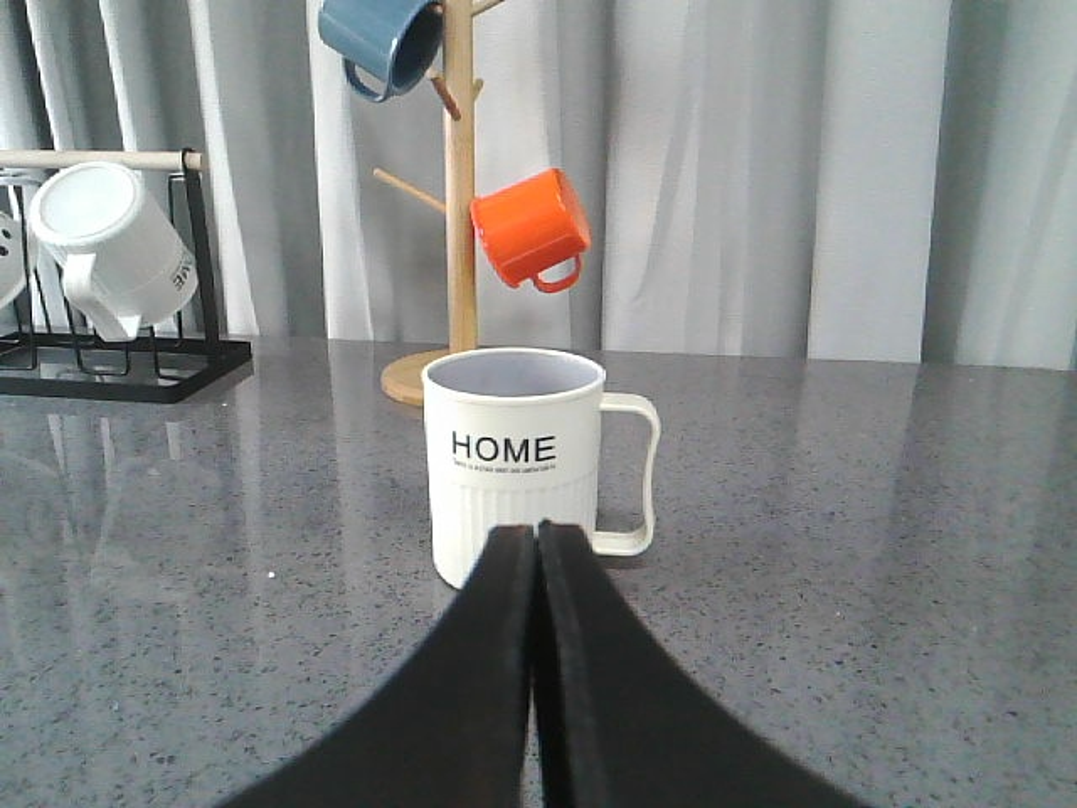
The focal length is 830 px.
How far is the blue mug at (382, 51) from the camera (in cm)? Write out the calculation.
Real size ≈ 7.2 cm
Opposite edges: (337, 51), (436, 51)
Apparent size = 436 - 337 = 99 px
Distance = focal length × real size / apparent size = 830 × 7.2 / 99 = 60.4 cm
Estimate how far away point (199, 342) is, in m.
0.722
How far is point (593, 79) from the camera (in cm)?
71.9
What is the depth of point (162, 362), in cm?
70.0
